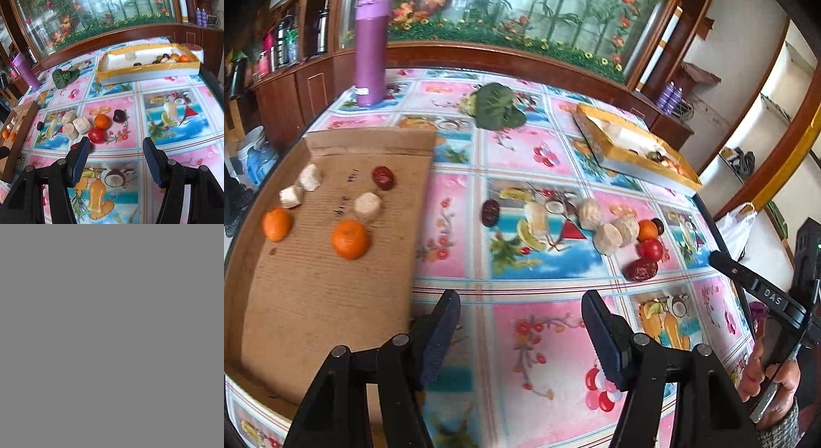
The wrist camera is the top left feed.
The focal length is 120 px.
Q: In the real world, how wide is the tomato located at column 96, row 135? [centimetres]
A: About 3.4 cm.
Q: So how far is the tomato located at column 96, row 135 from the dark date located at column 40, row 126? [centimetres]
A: About 20.0 cm.
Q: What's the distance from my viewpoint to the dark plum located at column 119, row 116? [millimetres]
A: About 222 mm.
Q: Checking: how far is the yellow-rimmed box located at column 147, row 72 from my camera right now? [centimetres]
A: About 27.8 cm.
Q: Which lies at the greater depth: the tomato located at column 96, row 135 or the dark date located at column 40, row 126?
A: The dark date.
